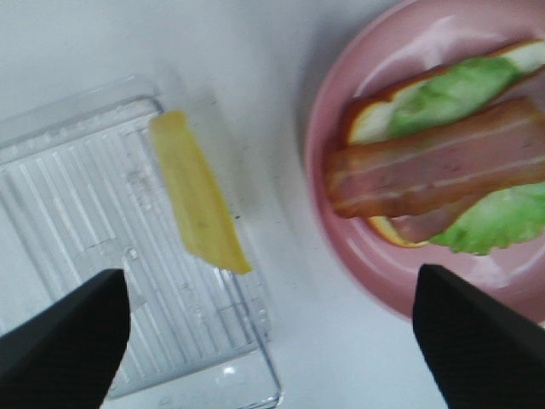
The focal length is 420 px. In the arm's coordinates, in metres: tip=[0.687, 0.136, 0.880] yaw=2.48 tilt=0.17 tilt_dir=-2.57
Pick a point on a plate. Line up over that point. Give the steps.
Plate: at (421, 34)
Spot straight below the gripper: (253, 188)
Error right in the picture: about 0.098 m
Error up in the picture: about 0.094 m
Picture right, in the arm's axes = (cos(yaw), sin(yaw)) = (cos(2.48), sin(2.48)) = (-0.789, 0.614)
Picture up, in the arm's axes = (-sin(yaw), cos(yaw)) = (-0.614, -0.789)
Move = error right * picture right + error up * picture up = 0.098 * (-0.789, 0.614) + 0.094 * (-0.614, -0.789) = (-0.135, -0.014) m
New position = tip + move = (0.687, 0.136) + (-0.135, -0.014) = (0.552, 0.122) m
Distance to move = sqrt((-0.135)^2 + (-0.014)^2) = 0.136 m
Already lined up (within 0.02 m)? 0.136 >= 0.02, so no
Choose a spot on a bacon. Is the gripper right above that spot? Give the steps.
Bacon: at (490, 151)
Spot straight below the gripper: (253, 188)
Error right in the picture: about 0.131 m
Error up in the picture: about 0.029 m
Picture right, in the arm's axes = (cos(yaw), sin(yaw)) = (cos(2.48), sin(2.48)) = (-0.789, 0.614)
Picture up, in the arm's axes = (-sin(yaw), cos(yaw)) = (-0.614, -0.789)
Move = error right * picture right + error up * picture up = 0.131 * (-0.789, 0.614) + 0.029 * (-0.614, -0.789) = (-0.121, 0.058) m
New position = tip + move = (0.687, 0.136) + (-0.121, 0.058) = (0.566, 0.194) m
Distance to move = sqrt((-0.121)^2 + 0.058^2) = 0.134 m
Lined up (within 0.02 m)? 0.134 >= 0.02, so no
